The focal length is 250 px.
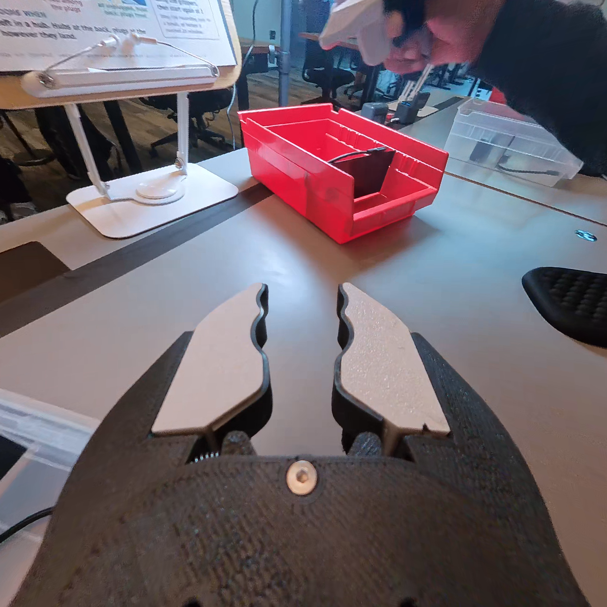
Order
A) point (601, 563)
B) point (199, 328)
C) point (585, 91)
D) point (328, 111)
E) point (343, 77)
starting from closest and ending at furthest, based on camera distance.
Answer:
1. point (199, 328)
2. point (601, 563)
3. point (585, 91)
4. point (328, 111)
5. point (343, 77)

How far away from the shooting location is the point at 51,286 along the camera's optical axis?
0.932ft

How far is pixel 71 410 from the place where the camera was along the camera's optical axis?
0.676 ft

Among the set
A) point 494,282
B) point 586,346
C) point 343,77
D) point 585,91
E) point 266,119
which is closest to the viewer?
point 585,91

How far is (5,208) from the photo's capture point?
1386mm

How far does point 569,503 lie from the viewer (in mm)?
196

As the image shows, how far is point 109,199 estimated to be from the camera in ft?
1.284

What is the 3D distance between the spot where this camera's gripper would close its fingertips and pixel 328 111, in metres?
0.542

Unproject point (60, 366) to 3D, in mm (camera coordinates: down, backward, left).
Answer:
(56, -228, 217)

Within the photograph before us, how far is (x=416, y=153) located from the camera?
1.403 feet

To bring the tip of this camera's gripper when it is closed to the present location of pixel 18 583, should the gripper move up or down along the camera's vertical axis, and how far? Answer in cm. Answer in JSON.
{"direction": "down", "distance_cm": 16.8}

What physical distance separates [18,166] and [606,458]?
297.3 centimetres

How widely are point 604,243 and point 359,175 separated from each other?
460 millimetres

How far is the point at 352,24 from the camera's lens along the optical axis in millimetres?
224

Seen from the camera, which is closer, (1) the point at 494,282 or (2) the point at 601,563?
(2) the point at 601,563

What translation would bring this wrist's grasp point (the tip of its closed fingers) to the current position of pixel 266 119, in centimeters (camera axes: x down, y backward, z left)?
(-32.5, -31.7, 6.6)

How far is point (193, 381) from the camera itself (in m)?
0.074

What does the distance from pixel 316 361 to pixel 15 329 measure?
29.4 centimetres

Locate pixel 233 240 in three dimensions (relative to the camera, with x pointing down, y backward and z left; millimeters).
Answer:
(-92, -370, 102)

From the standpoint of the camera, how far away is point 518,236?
0.451 meters

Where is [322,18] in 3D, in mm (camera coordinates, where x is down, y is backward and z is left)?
(-3118, -2789, -206)

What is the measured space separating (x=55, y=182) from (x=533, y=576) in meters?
2.537

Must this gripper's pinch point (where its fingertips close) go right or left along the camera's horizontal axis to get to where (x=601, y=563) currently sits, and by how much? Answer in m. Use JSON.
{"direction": "right", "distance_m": 0.205}

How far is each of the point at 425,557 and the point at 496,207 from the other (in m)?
0.646

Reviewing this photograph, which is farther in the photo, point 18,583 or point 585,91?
point 585,91

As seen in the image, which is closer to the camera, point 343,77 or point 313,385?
point 313,385

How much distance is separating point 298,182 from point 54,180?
2.247 metres
